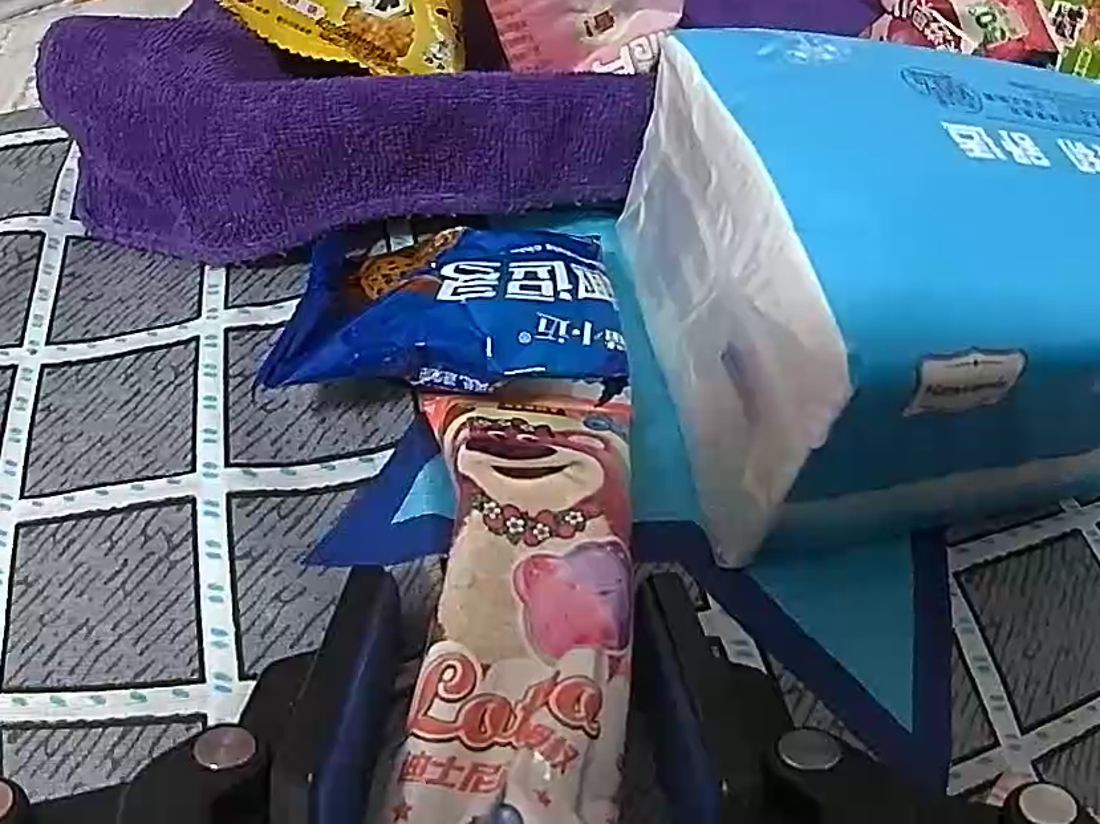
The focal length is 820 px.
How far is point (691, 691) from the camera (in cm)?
8.6
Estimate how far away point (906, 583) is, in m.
0.131
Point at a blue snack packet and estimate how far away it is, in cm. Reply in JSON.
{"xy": [473, 309], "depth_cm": 13.4}
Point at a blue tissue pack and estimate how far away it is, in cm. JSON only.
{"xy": [929, 285], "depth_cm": 9.7}
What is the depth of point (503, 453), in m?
0.119
